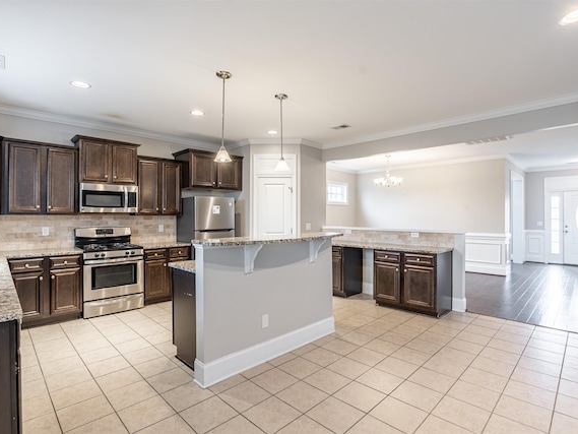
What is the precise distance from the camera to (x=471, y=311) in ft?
15.7

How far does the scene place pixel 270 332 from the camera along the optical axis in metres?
3.23

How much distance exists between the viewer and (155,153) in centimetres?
544

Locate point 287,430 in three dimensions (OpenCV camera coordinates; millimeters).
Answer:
(-9, 1408, 2128)

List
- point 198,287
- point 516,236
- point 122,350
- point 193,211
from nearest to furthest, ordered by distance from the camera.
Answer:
point 198,287 < point 122,350 < point 193,211 < point 516,236

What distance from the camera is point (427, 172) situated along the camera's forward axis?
8828 mm

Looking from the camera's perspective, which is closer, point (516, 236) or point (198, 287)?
point (198, 287)

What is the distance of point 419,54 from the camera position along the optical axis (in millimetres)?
2791

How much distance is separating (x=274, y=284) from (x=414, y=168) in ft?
23.3

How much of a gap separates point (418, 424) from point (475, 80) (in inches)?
125

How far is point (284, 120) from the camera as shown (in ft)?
15.4

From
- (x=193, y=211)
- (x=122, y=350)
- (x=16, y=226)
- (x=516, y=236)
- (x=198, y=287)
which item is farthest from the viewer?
(x=516, y=236)

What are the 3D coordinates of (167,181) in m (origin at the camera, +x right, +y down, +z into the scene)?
(-2.05, -0.60, 5.33)

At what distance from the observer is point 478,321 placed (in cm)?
434

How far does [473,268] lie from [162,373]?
748 cm

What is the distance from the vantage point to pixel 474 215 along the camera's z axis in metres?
7.90

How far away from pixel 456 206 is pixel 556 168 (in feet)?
11.4

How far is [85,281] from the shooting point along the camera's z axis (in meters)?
4.21

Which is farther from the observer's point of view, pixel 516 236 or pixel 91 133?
pixel 516 236

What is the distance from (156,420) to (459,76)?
3.95m

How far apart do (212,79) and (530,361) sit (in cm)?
418

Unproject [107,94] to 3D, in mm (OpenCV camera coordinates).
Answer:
(-2074, -1400, 3599)

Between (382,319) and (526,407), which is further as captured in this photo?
(382,319)
